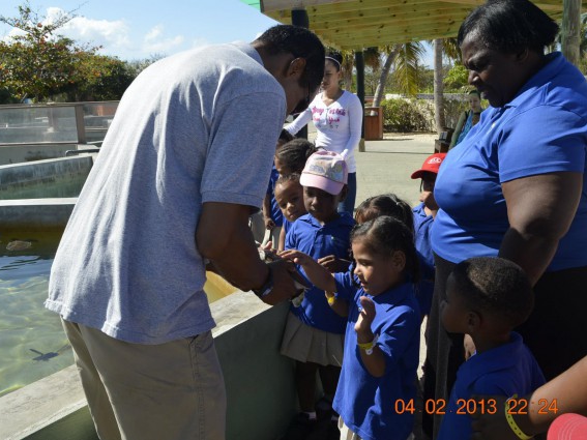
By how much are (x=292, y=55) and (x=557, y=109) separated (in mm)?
861

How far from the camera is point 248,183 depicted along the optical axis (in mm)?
1515

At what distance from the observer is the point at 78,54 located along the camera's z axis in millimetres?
23538

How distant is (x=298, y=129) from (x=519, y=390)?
4.27 metres

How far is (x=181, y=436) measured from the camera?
1689mm

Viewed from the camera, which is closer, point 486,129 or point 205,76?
point 205,76

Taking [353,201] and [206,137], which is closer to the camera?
[206,137]

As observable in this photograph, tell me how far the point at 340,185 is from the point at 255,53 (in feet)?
4.65

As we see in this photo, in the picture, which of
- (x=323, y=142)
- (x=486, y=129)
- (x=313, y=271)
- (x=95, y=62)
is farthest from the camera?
(x=95, y=62)

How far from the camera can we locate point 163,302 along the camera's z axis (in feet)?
5.17

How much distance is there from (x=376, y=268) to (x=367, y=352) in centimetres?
41

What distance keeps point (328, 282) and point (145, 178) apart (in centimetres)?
128

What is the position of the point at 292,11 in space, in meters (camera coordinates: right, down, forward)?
(-0.01, -2.13, 5.88)

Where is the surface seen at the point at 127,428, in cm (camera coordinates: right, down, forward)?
(-49, 62, 170)

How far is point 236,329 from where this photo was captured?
2.57 meters

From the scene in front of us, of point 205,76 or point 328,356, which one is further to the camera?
point 328,356

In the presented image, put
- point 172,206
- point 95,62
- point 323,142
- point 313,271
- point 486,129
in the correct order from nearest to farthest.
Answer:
point 172,206 < point 486,129 < point 313,271 < point 323,142 < point 95,62

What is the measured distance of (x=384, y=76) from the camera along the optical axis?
23.7 m

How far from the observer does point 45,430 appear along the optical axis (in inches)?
74.3

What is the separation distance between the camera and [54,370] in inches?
172

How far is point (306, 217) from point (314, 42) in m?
1.35

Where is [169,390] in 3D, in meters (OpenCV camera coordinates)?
(-0.36, 0.49, 1.66)

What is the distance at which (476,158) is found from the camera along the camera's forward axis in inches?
78.1
